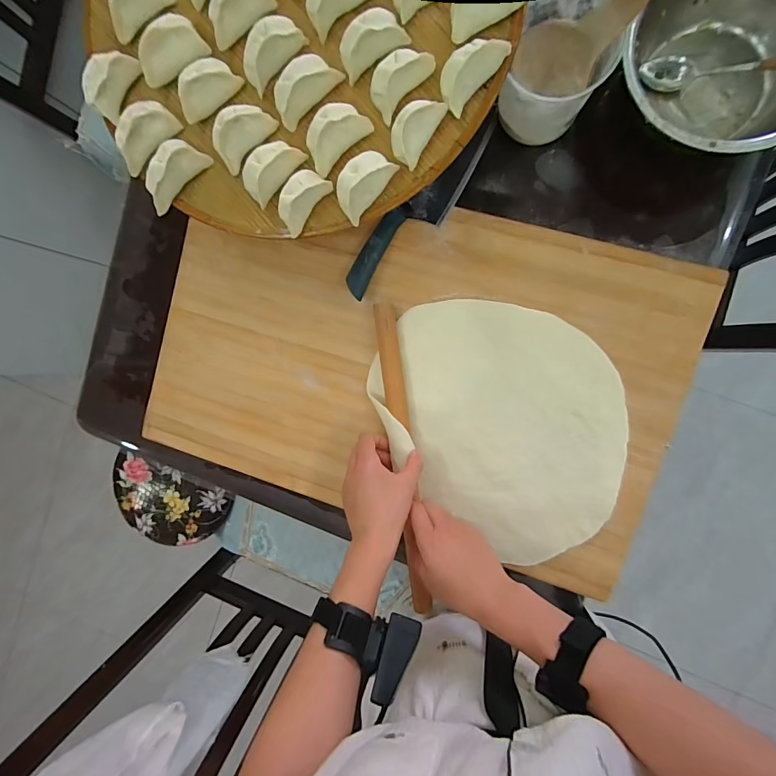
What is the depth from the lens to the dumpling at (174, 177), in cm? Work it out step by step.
Opposite edges: (210, 156), (156, 213)
True span across the line of sight ≈ 8.1 cm
Span in pixels = √((210 - 156)² + (213 - 156)²) = 79 px
Focal length ≈ 400 px
Distance = focal length · true span / span in pixels = 400 · 8.1 / 79 = 41.0 cm
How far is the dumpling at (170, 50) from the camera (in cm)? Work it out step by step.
Opposite edges: (144, 80), (204, 40)
True span across the line of sight ≈ 7.2 cm
Span in pixels = √((204 - 144)² + (80 - 40)²) = 72 px
Distance = focal length · true span / span in pixels = 400 · 7.2 / 72 = 40.0 cm
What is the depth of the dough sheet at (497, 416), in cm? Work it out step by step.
Opposite edges: (500, 302), (502, 563)
True span across the line of sight ≈ 31.7 cm
Span in pixels = √((502 - 500)² + (563 - 302)²) = 261 px
Distance = focal length · true span / span in pixels = 400 · 31.7 / 261 = 48.6 cm
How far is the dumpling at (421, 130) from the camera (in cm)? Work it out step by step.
Opposite edges: (436, 101), (401, 162)
True span across the line of sight ≈ 6.6 cm
Span in pixels = √((436 - 401)² + (162 - 101)²) = 70 px
Distance = focal length · true span / span in pixels = 400 · 6.6 / 70 = 37.7 cm
